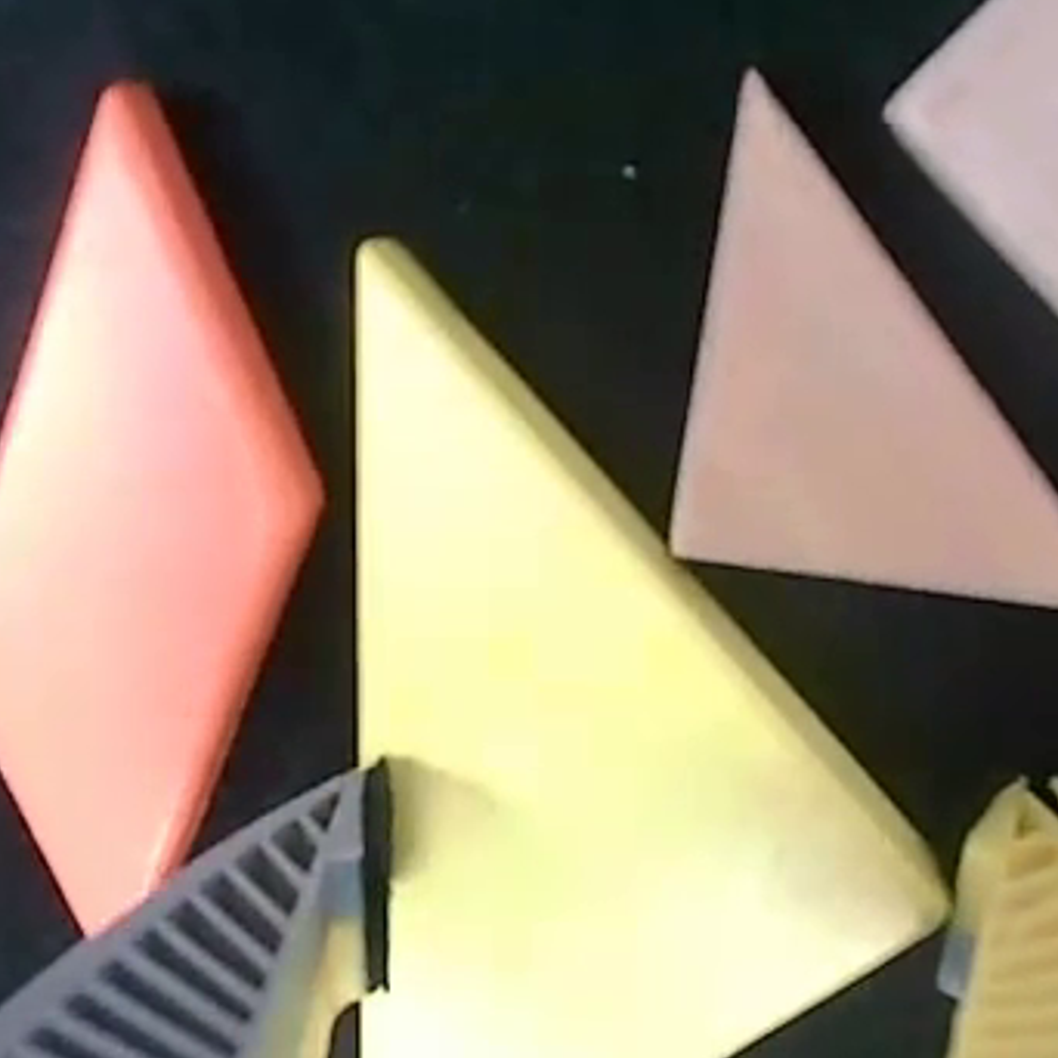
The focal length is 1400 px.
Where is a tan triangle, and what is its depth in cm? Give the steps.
Position in the image: (849, 450)
Opposite edges: (672, 534), (945, 341)
Size in pixels = √((945 − 672)² + (534 − 341)²) = 334 px
Actual size ≈ 2.3 cm
Distance = focal length × actual size / size in pixels = 1400 × 2.3 / 334 = 9.6 cm
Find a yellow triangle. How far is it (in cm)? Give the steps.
Position in the image: (651, 864)
Opposite edges: (365, 754), (842, 751)
Size in pixels = √((842 − 365)² + (754 − 751)²) = 477 px
Actual size ≈ 3.7 cm
Distance = focal length × actual size / size in pixels = 1400 × 3.7 / 477 = 10.9 cm
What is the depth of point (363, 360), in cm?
10.1
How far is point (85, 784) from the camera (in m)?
0.113
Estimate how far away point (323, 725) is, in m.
0.112
